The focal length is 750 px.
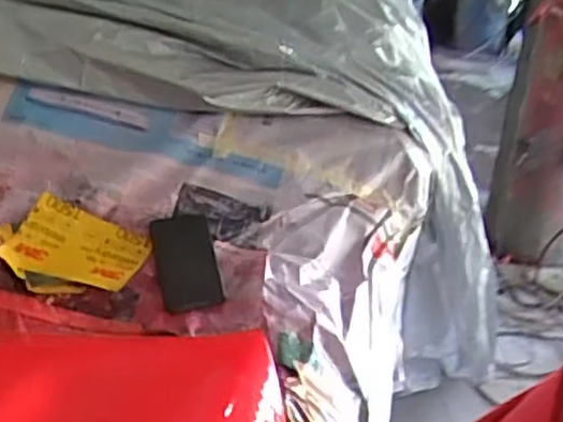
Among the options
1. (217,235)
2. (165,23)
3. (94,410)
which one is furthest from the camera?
(165,23)

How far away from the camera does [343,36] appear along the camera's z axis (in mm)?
1143

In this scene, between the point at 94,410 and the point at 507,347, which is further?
the point at 507,347

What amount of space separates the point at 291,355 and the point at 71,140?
38.0cm

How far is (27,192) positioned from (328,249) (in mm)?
371

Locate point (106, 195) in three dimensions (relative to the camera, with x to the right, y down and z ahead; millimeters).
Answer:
(-207, -18, 883)

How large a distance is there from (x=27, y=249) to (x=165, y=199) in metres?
0.17

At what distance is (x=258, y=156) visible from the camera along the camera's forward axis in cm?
97.1

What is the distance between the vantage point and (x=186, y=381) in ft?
2.33

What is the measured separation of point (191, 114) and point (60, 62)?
18.1 cm

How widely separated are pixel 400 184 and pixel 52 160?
0.46 meters

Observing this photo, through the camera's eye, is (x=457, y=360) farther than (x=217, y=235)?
Yes

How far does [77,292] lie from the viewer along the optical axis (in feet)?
2.56

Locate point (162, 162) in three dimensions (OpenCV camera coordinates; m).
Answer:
(-0.146, -0.060, 0.918)

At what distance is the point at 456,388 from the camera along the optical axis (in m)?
2.33

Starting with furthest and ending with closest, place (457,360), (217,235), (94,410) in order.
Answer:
(457,360) > (217,235) > (94,410)

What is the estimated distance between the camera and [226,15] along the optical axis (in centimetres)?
107.8

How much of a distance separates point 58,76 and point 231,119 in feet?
0.75

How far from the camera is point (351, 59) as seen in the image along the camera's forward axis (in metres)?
1.14

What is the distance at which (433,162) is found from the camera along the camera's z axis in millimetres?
1102

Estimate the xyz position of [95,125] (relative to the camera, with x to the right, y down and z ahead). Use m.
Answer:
(-0.231, -0.106, 0.929)

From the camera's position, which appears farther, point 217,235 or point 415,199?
point 415,199

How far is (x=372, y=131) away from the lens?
1.03m
